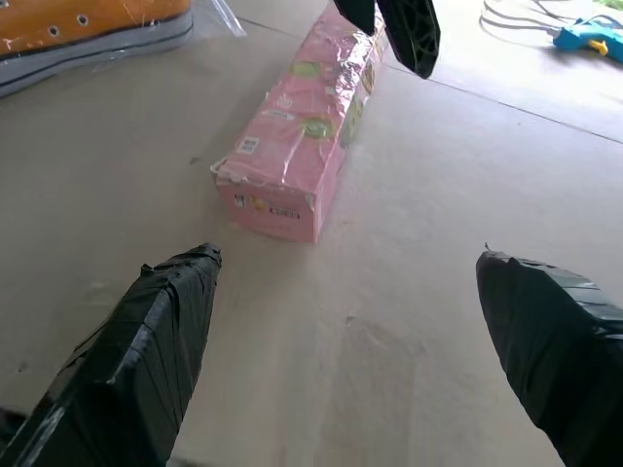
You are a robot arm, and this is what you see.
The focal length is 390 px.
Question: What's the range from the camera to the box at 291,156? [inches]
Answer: 8.0 in

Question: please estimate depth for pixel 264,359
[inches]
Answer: 7.1 in

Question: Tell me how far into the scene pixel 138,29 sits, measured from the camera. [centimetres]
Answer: 31.5 cm

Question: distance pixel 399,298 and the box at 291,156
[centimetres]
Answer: 9.6 cm

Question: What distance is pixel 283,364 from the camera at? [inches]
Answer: 7.1 in

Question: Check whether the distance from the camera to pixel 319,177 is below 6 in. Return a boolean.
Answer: False

